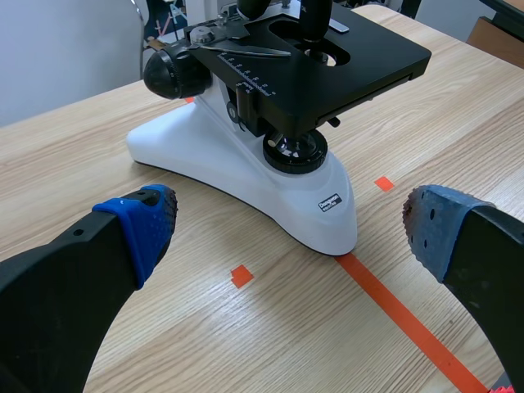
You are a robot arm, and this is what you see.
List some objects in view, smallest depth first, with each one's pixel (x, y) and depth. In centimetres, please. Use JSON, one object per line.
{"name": "white microscope", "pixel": [261, 76], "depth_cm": 21.1}
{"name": "orange tape", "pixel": [434, 350], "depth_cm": 28.2}
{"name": "orange tape", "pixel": [241, 275], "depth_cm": 32.1}
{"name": "orange tape", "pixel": [383, 182], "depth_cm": 40.2}

